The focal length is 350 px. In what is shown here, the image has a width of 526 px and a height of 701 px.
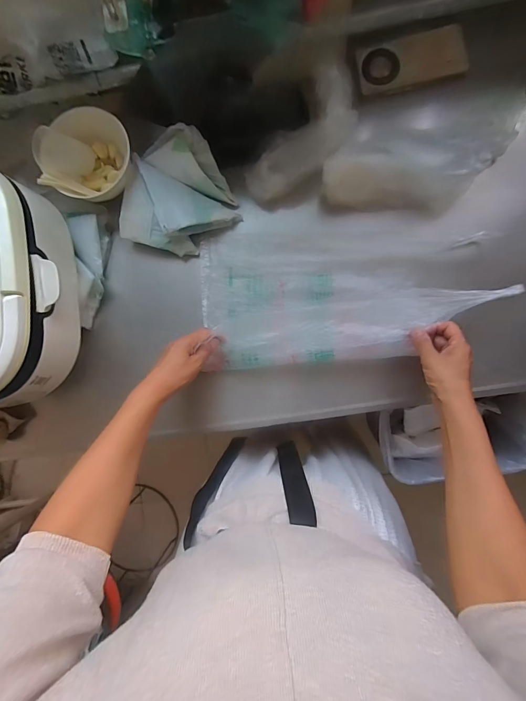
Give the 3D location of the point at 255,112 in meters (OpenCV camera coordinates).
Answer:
(-0.013, -0.421, 0.610)

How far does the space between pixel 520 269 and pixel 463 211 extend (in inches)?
4.98

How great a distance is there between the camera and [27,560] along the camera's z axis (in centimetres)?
28.5

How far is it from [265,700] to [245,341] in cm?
41.0

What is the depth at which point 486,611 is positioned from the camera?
0.997ft

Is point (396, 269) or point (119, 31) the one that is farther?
point (396, 269)

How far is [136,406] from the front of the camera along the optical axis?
0.42m

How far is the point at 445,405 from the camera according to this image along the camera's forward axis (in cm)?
42.2

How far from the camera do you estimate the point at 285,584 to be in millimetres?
228

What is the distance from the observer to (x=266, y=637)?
7.70 inches

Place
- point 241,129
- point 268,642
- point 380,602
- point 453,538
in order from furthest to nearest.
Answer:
point 241,129, point 453,538, point 380,602, point 268,642

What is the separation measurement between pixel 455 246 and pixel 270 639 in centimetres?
55.6

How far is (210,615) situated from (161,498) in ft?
4.39

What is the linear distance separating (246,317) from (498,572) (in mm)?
429

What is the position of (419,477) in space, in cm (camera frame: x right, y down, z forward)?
(28.6, 23.3, 63.3)

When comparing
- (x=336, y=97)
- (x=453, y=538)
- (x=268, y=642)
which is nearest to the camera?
(x=268, y=642)

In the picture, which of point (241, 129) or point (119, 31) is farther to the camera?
point (241, 129)

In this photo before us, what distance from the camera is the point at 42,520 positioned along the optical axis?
32.6 cm

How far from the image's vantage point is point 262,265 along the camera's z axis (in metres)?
0.56

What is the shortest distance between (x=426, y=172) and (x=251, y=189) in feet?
0.87

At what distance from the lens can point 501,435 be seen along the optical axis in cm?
64.1

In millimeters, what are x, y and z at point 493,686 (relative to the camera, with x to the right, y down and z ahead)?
(126, 183, 188)
